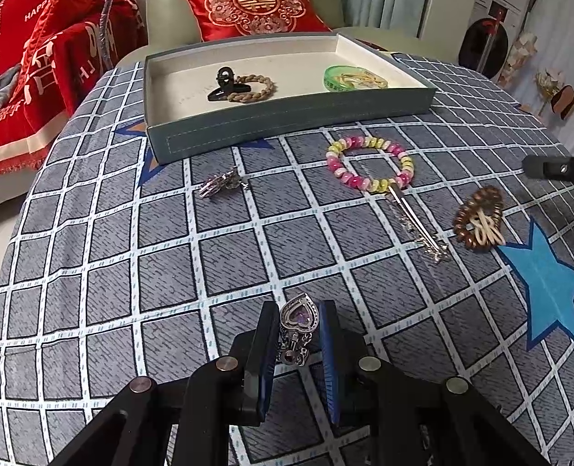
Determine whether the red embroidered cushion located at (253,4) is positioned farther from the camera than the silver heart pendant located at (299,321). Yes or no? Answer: Yes
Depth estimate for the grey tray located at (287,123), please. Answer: 22.1 cm
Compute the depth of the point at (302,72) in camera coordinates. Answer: 31.3 cm
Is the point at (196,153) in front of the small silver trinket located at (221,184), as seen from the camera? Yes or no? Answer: No
